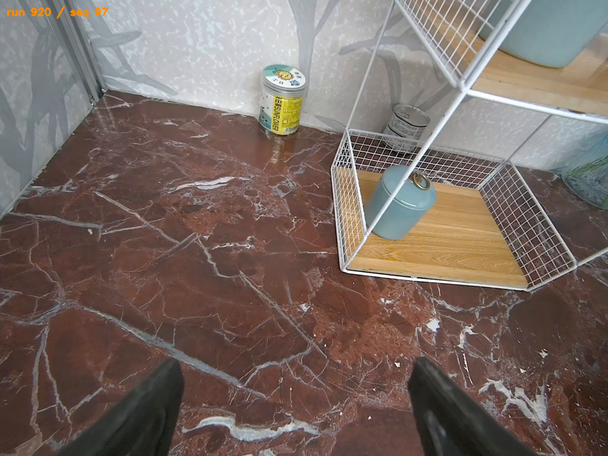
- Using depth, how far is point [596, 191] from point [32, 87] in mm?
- 1105 mm
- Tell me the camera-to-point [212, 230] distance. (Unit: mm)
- 348 mm
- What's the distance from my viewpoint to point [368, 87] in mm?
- 515 mm
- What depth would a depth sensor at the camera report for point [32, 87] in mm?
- 365 mm
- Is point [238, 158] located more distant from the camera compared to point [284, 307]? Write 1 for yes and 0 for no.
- 1
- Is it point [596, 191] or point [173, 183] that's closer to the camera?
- Point [173, 183]
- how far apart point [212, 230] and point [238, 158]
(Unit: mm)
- 144 mm
